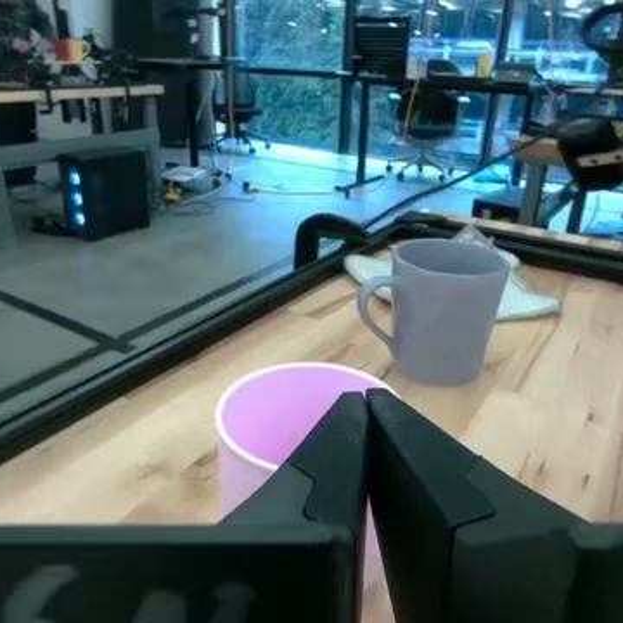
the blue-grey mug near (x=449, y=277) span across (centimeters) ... 10.2
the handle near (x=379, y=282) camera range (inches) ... 17.0
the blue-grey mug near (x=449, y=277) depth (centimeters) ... 39.7
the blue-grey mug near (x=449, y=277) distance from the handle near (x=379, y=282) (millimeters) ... 56
